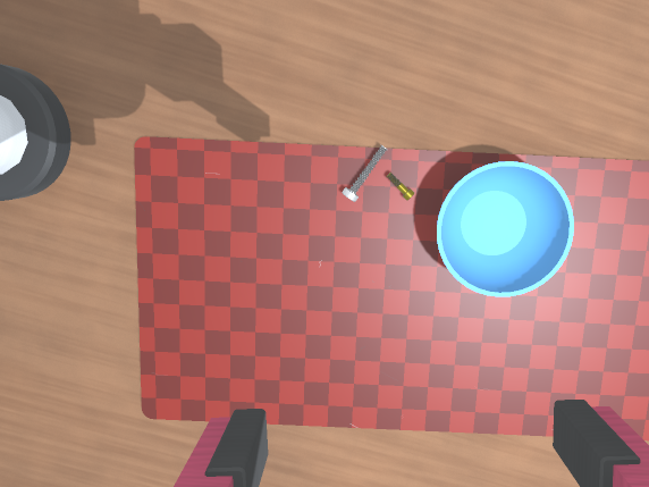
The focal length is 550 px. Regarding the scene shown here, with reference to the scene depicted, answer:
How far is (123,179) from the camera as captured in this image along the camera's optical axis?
0.40 metres

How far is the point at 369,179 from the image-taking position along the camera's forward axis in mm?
383

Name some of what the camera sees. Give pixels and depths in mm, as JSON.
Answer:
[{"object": "bowl", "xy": [505, 228], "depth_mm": 380}, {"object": "bolt", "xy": [363, 176], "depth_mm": 376}]

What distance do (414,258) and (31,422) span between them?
31.6cm

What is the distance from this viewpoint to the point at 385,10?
364mm

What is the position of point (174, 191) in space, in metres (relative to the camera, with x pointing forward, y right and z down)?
(0.393, -0.104, -0.036)

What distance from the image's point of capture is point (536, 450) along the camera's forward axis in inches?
16.35

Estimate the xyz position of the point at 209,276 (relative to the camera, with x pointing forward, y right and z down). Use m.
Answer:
(0.403, -0.082, 0.024)

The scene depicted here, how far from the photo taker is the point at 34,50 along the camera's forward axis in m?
0.38

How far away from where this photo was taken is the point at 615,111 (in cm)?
36.6

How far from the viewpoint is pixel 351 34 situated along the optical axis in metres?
0.37

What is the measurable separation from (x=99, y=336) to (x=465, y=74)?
322 millimetres

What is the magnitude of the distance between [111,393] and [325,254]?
7.63 inches

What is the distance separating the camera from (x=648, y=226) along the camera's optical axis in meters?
0.38

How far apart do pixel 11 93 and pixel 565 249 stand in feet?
1.21
